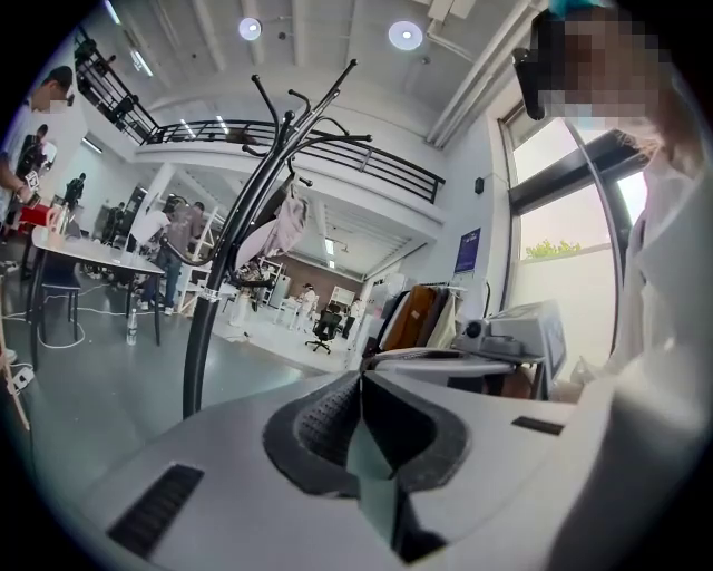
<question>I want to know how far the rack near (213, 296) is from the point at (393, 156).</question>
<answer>3.44 m</answer>
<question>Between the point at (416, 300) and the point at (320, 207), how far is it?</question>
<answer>2.43 m</answer>
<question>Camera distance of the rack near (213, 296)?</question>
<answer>0.30 m</answer>
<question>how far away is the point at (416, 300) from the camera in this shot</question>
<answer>1.49 m</answer>
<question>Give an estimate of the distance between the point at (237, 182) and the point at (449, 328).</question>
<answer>4.39 m</answer>
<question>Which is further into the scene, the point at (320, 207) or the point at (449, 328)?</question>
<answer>The point at (320, 207)</answer>
